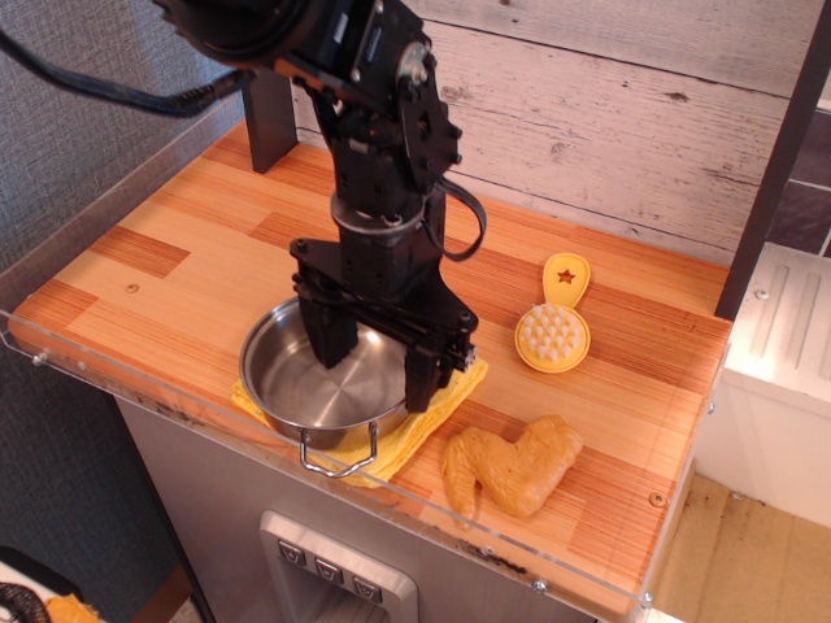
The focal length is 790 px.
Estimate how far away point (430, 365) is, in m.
0.35
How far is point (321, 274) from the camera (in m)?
0.37
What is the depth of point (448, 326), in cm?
34.2
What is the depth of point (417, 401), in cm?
37.7
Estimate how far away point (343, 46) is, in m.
0.25
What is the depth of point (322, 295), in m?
0.38
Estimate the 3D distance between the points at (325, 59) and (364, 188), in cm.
8.0
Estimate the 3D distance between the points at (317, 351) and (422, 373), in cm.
6.9
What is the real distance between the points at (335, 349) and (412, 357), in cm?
6.4
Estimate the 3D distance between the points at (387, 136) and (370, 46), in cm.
5.8
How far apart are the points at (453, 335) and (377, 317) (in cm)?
3.9
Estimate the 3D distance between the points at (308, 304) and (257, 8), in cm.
19.5
